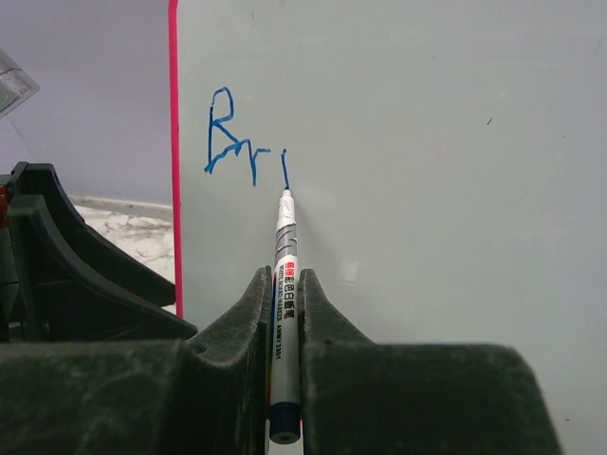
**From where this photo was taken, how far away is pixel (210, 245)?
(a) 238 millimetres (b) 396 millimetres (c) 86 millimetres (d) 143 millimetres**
(a)

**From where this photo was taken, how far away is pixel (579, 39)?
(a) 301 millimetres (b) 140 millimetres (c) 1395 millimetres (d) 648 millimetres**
(b)

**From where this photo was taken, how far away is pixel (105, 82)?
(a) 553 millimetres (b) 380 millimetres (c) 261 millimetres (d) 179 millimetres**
(a)

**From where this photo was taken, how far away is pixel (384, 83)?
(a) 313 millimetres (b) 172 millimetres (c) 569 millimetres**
(b)

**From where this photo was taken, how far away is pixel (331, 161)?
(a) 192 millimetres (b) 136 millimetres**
(a)

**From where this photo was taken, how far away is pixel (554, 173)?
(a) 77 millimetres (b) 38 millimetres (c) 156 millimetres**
(c)

